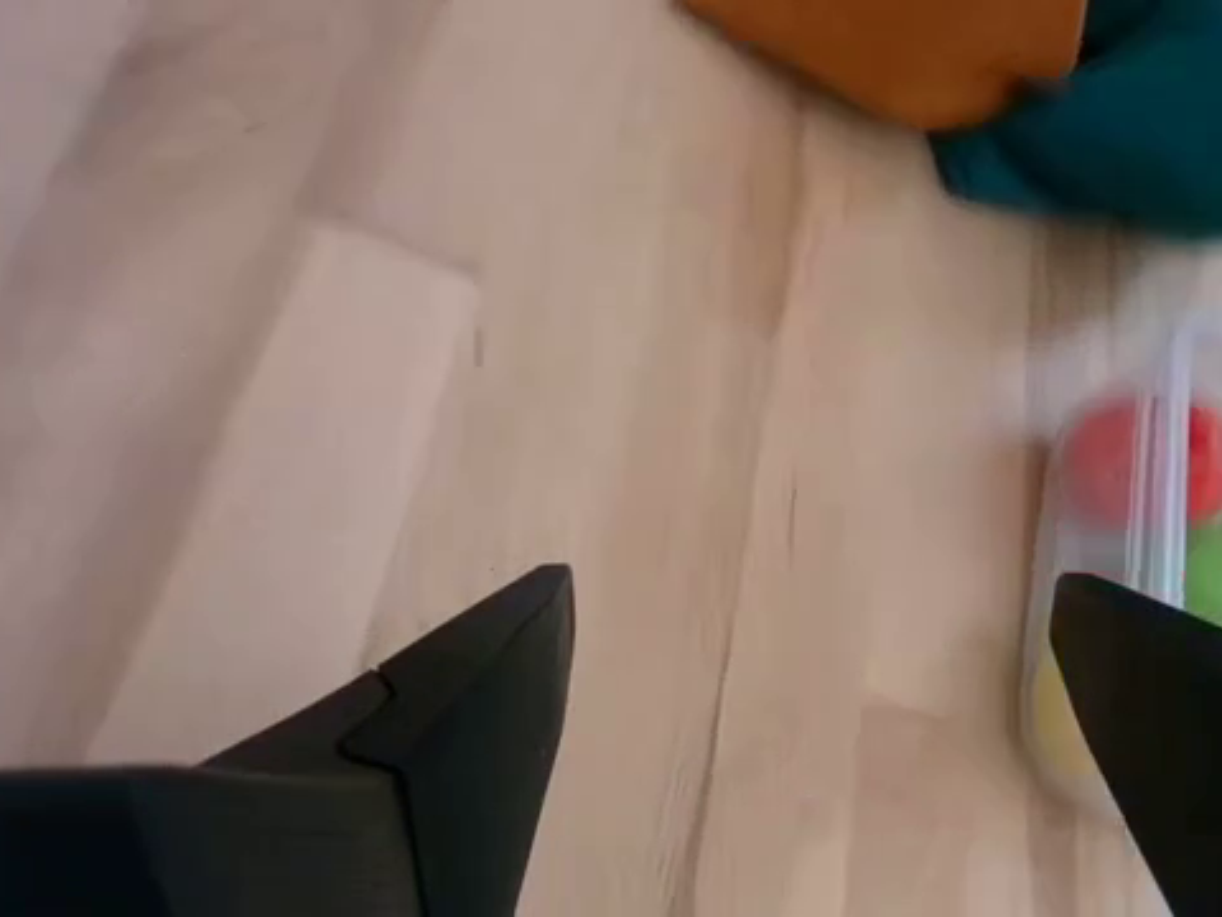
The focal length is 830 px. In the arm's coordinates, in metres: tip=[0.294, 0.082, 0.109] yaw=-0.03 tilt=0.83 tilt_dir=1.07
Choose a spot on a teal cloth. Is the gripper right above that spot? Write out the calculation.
Teal cloth: pixel (1177, 143)
Spot straight below the gripper: (565, 689)
Error right in the picture ~ 0.209 m
Error up in the picture ~ 0.211 m
Picture right, in the arm's axes = (cos(yaw), sin(yaw)) = (cos(-0.03), sin(-0.03)) = (1.000, -0.030)
Picture up, in the arm's axes = (-sin(yaw), cos(yaw)) = (0.030, 1.000)
Move = error right * picture right + error up * picture up = 0.209 * (1.000, -0.030) + 0.211 * (0.030, 1.000) = (0.215, 0.205) m
Goal = tip + move = (0.294, 0.082) + (0.215, 0.205) = (0.509, 0.287) m
Length of the move = sqrt(0.215**2 + 0.205**2) = 0.297 m
Lined up (within 0.02 m)? 0.297 >= 0.02, so no
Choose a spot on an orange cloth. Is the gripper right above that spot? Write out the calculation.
Orange cloth: pixel (927, 62)
Spot straight below the gripper: (565, 689)
Error right in the picture ~ 0.103 m
Error up in the picture ~ 0.218 m
Picture right, in the arm's axes = (cos(yaw), sin(yaw)) = (cos(-0.03), sin(-0.03)) = (1.000, -0.030)
Picture up, in the arm's axes = (-sin(yaw), cos(yaw)) = (0.030, 1.000)
Move = error right * picture right + error up * picture up = 0.103 * (1.000, -0.030) + 0.218 * (0.030, 1.000) = (0.110, 0.215) m
Goal = tip + move = (0.294, 0.082) + (0.110, 0.215) = (0.404, 0.297) m
Length of the move = sqrt(0.110**2 + 0.215**2) = 0.242 m
Lined up (within 0.02 m)? 0.242 >= 0.02, so no
